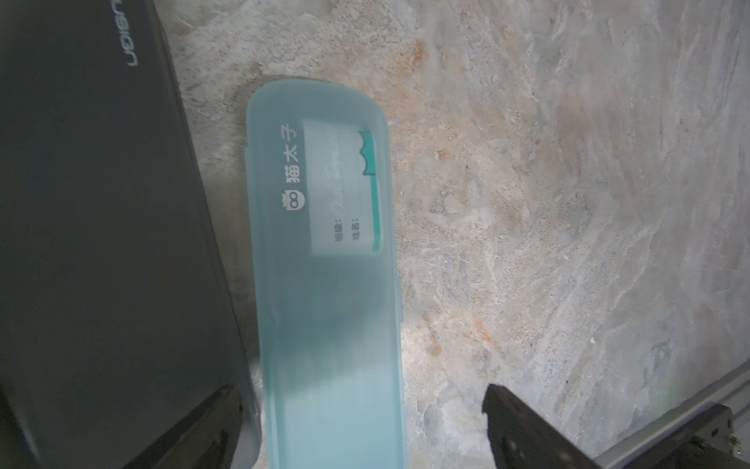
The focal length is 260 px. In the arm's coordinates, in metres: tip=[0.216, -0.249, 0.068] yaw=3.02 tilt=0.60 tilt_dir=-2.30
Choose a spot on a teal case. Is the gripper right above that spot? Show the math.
Teal case: at (324, 304)
Going straight down, the gripper lands at: (335, 350)
Gap right in the picture ≈ -0.006 m
Gap up in the picture ≈ 0.023 m
Picture right, in the arm's axes = (cos(yaw), sin(yaw)) = (cos(3.02), sin(3.02)) = (-0.993, 0.121)
Picture up, in the arm's axes = (-sin(yaw), cos(yaw)) = (-0.121, -0.993)
Move = gap right × picture right + gap up × picture up = -0.006 × (-0.993, 0.121) + 0.023 × (-0.121, -0.993) = (0.003, -0.024) m
New position = tip + move = (0.216, -0.249) + (0.003, -0.024) = (0.219, -0.273) m
Length of the move = √(0.003² + (-0.024)²) = 0.024 m
Lined up (within 0.02 m)? 0.024 ≥ 0.02, so no
